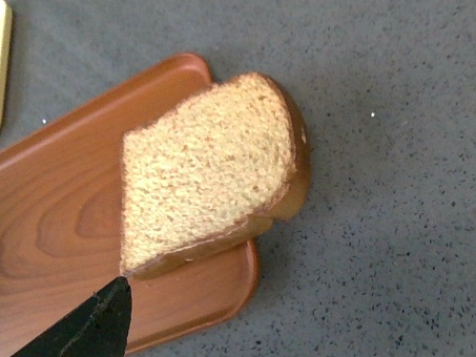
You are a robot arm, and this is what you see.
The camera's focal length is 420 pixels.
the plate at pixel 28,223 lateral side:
left
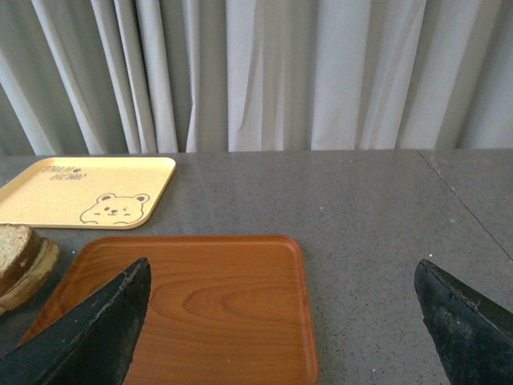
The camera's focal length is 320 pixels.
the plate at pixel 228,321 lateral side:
left
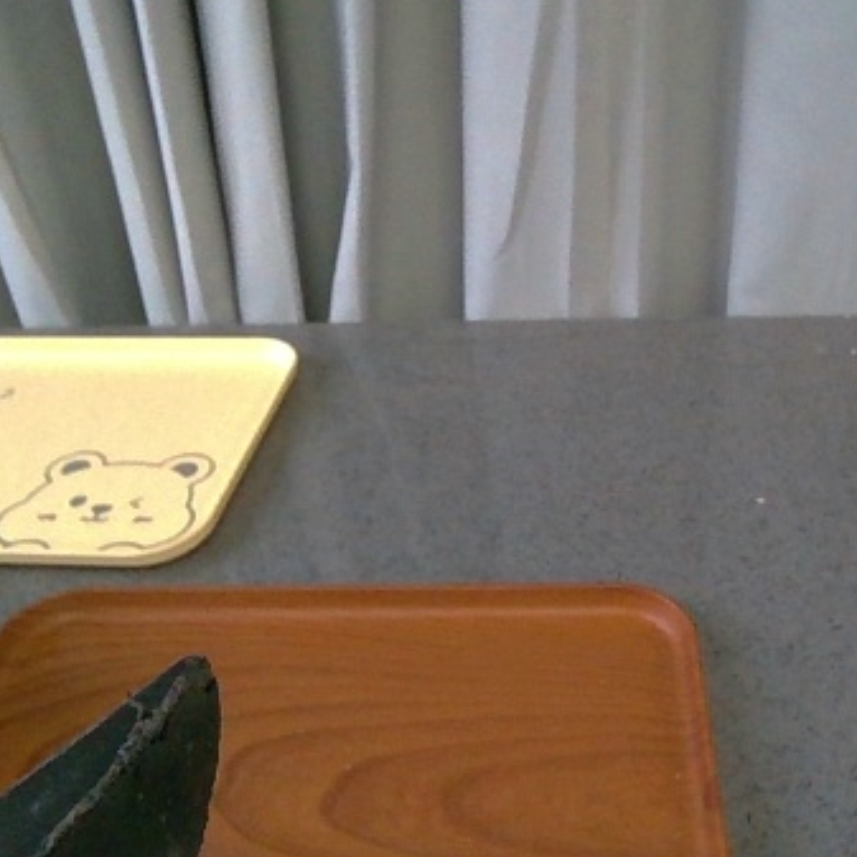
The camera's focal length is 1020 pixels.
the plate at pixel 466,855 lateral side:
left
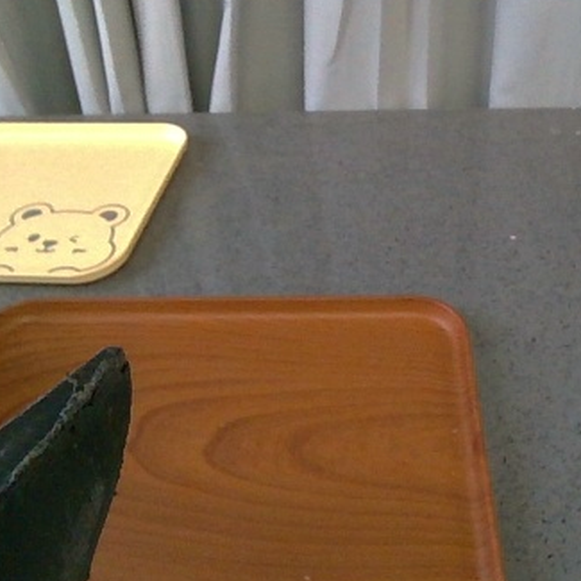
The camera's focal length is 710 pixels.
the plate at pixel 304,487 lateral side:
left
